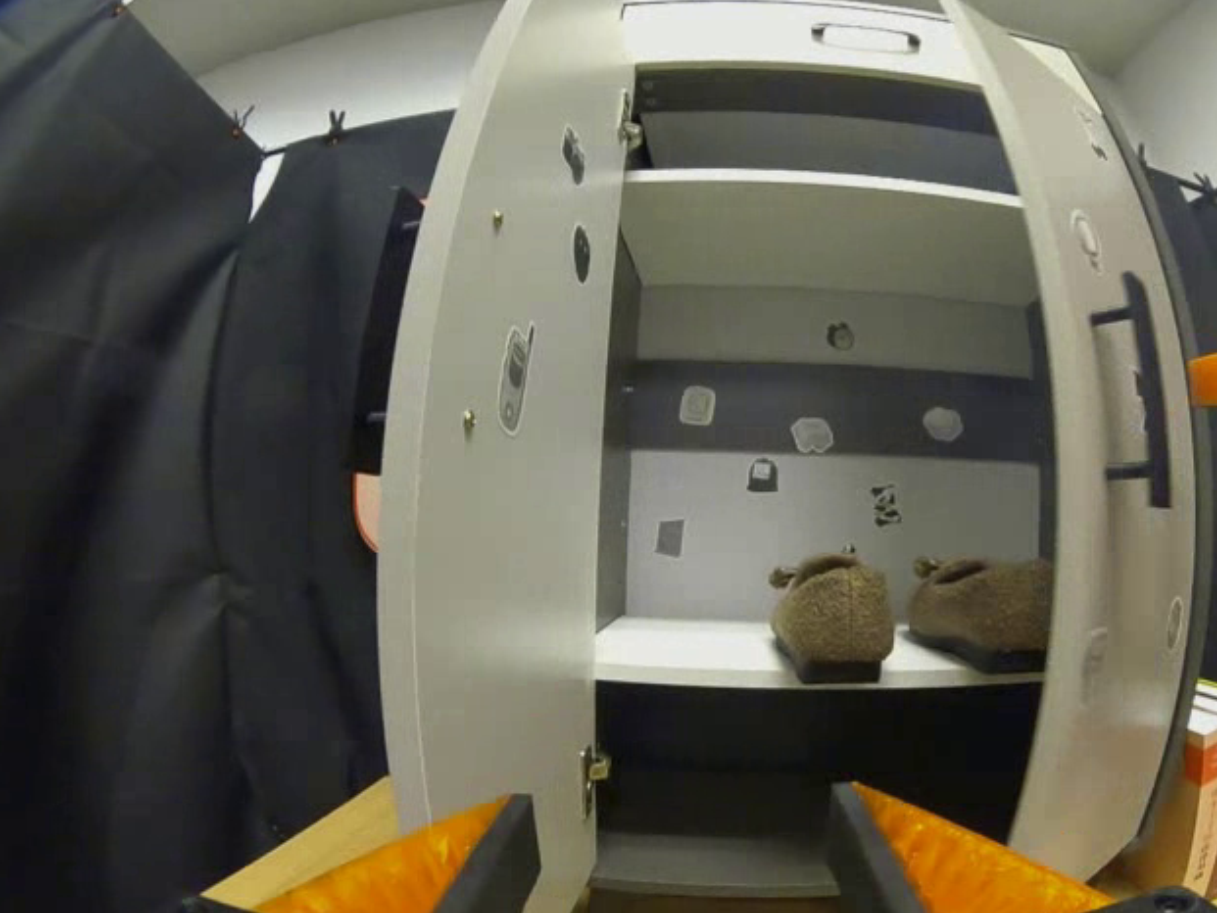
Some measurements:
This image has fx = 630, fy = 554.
the brown shoe @ column 835, row 606 real width	8 cm
camera-to-brown shoe @ column 835, row 606 distance	41 cm
